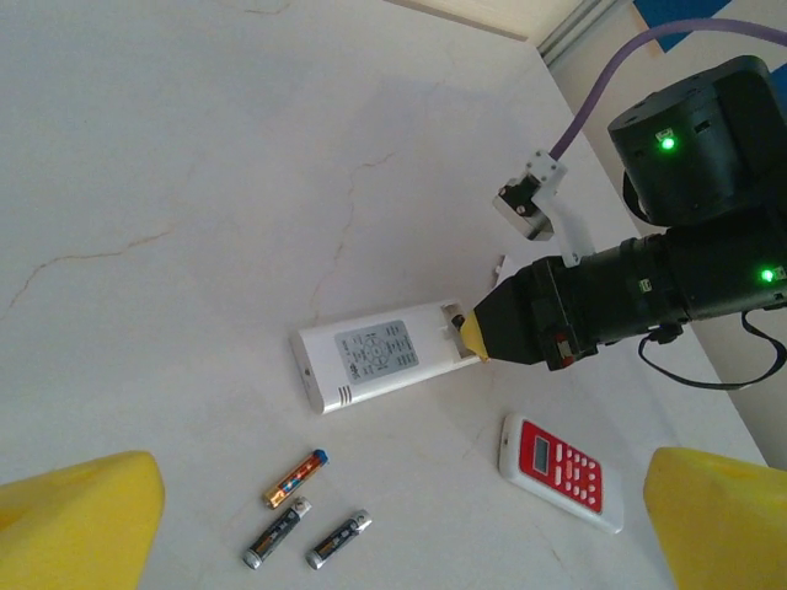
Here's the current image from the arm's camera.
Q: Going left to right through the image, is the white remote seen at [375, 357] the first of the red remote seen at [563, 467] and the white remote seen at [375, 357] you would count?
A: Yes.
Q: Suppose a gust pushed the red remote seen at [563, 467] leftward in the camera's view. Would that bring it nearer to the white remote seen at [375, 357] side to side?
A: Yes.
